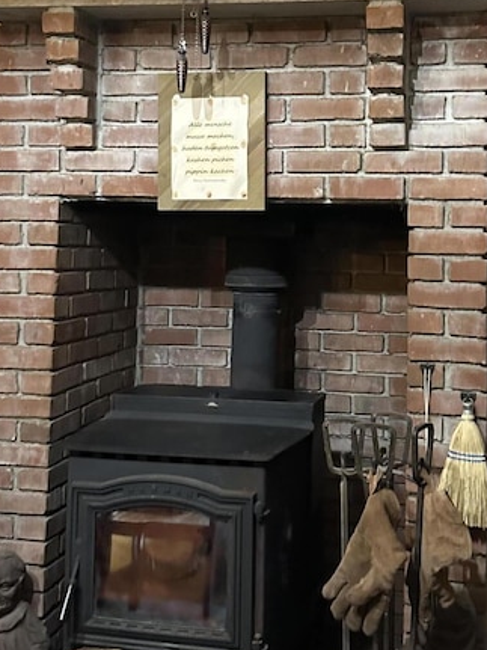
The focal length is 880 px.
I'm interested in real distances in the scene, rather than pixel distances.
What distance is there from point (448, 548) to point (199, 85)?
52.9 inches

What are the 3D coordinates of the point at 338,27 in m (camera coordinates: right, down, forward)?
(0.26, -0.80, 2.29)

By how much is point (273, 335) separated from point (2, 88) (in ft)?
3.54

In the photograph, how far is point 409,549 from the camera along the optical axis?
2.19 meters

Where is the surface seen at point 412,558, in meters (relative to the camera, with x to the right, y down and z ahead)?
(0.40, 0.55, 2.16)

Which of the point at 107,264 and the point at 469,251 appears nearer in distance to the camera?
the point at 469,251

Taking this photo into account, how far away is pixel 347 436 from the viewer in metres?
2.73

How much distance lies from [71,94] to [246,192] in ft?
1.88

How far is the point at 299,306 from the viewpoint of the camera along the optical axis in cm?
280

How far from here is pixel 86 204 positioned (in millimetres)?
2646

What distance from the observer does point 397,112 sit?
2.22 metres

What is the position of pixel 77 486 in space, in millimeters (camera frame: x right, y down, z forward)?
(-412, 394, 2292)

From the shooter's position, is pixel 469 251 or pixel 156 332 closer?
pixel 469 251

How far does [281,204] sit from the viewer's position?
2447 millimetres

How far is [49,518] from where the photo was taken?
8.66ft

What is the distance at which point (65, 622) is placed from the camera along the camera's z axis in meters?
2.34

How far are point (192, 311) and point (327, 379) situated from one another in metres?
0.50

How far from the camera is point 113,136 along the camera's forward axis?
8.14ft

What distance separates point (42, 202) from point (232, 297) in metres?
0.65

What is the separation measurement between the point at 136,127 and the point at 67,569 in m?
1.18

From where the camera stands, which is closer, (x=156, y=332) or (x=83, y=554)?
(x=83, y=554)
